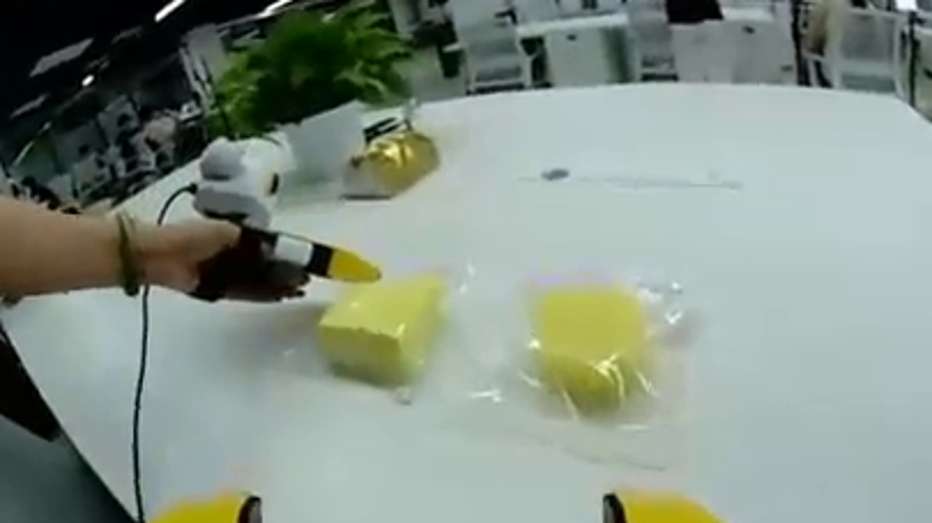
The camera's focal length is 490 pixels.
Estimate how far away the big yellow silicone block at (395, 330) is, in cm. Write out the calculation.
Physical size ~ 9.3 cm
Edge pixels: (321, 330), (438, 330)
Size in pixels = 438 - 321 = 117 px
Depth = focal length * physical size / size in pixels = 490 * 9.3 / 117 = 38.9 cm
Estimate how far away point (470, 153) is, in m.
0.806
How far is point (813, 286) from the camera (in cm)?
30.9
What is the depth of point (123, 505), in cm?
30.9
